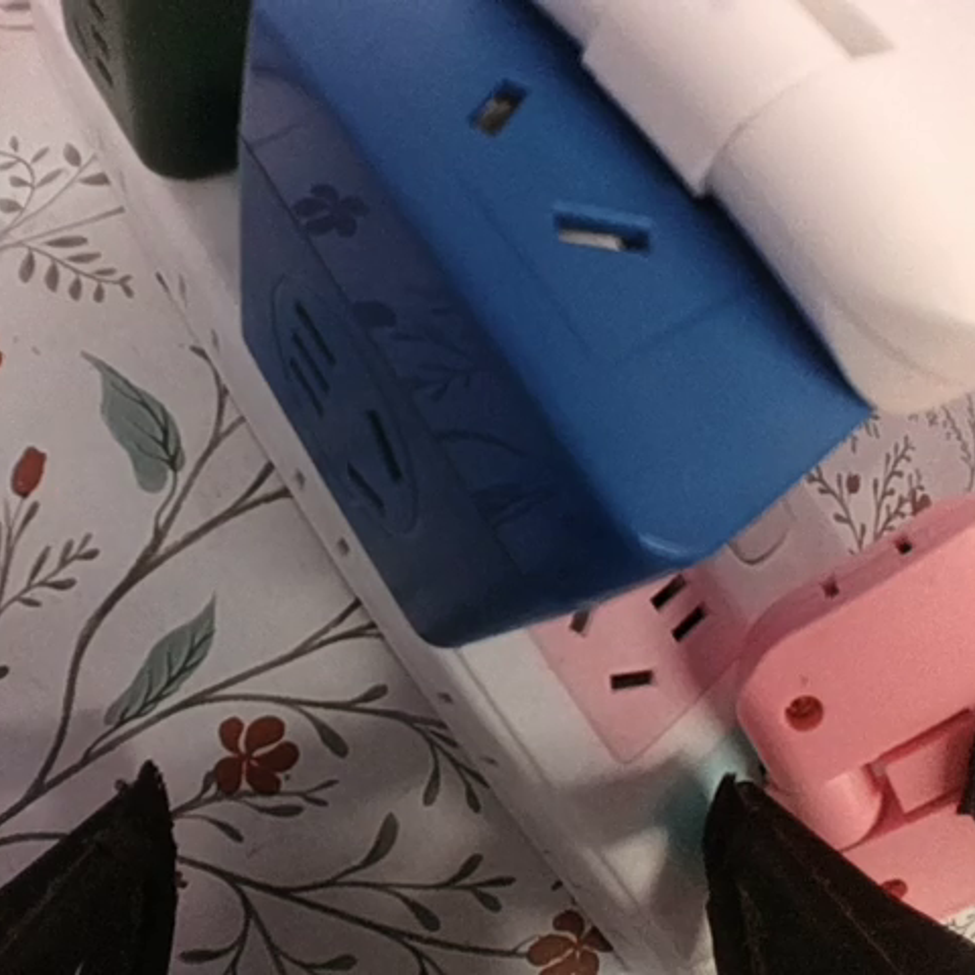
- Would `dist(the blue power strip at <547, 380>) < dist(the white power strip at <614, 823>)` evaluate to true, with dist measured from the camera?
a: no
b: yes
- b
- If the white power strip at <614, 823> and the blue power strip at <547, 380> were slid sideways until both sat on one line of sight from the camera, which would be hidden behind the other, the blue power strip at <547, 380> or the white power strip at <614, 823>?
a: the white power strip
b: the blue power strip
- a
